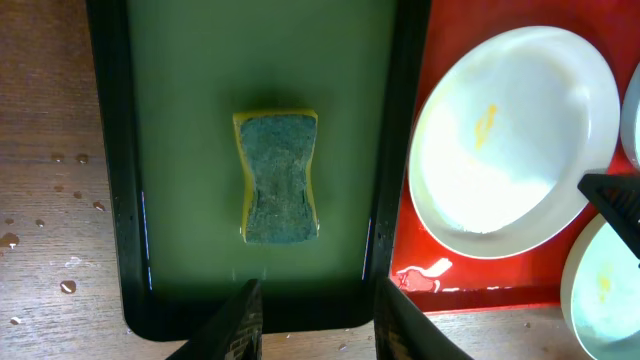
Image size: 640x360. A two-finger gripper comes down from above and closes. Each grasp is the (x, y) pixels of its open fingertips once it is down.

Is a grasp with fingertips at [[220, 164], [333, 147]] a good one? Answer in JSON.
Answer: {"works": true}

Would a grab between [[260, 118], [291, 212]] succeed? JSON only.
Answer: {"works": false, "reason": "too_narrow"}

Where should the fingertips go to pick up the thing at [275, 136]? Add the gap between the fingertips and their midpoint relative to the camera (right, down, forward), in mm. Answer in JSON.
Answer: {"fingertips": [[228, 180], [322, 173]], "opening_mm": 69, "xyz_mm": [-33, -3, 239]}

